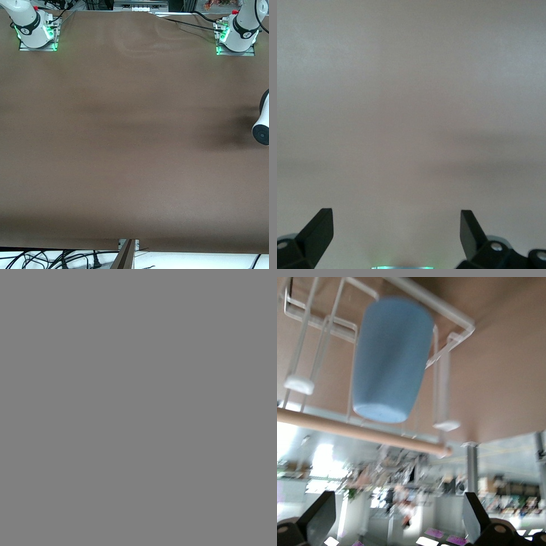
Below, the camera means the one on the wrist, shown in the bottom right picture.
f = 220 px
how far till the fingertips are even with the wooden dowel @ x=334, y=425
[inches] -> 2.2 in along the approach axis.
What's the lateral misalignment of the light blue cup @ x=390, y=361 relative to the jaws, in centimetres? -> From here, 1.2 cm left.
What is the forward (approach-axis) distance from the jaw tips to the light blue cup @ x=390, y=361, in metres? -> Around 0.045 m to go.
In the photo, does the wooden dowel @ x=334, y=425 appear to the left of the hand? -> yes
